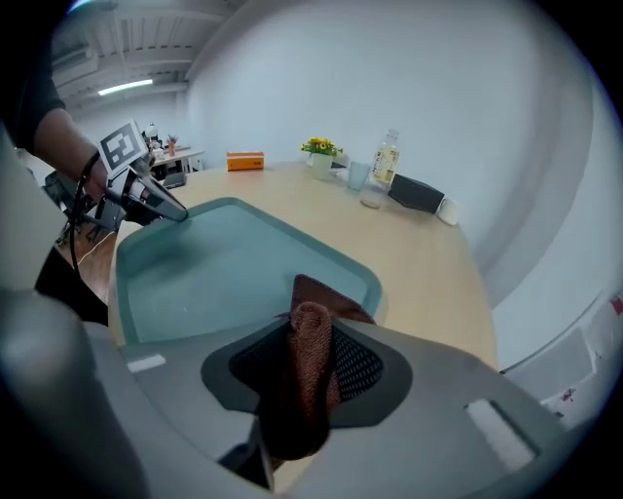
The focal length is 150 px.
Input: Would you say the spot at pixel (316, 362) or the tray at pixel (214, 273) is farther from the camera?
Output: tray at pixel (214, 273)
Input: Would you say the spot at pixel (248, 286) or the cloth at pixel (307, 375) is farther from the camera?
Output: spot at pixel (248, 286)
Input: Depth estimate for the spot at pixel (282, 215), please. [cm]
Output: 28.8
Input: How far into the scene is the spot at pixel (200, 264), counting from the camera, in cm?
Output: 16.4
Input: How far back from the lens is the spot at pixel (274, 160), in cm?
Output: 116.5
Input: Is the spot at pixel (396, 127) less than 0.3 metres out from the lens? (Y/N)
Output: N
